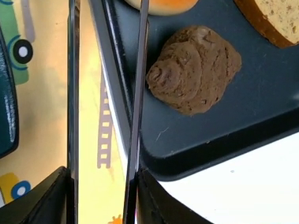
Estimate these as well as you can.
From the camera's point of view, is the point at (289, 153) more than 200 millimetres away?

Yes

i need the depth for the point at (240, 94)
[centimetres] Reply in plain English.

The point at (240, 94) has a depth from the camera of 33.4 centimetres.

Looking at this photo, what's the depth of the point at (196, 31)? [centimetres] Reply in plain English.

The z-distance from the camera to the point at (196, 31) is 24.8 centimetres.

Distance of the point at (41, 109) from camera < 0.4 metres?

Yes

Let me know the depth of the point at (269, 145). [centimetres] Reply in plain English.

In this image, the depth of the point at (269, 145) is roughly 37.2 centimetres.

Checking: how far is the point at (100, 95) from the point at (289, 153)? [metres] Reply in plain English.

The Euclidean distance from the point at (100, 95) to the point at (289, 153) measures 0.252 metres.

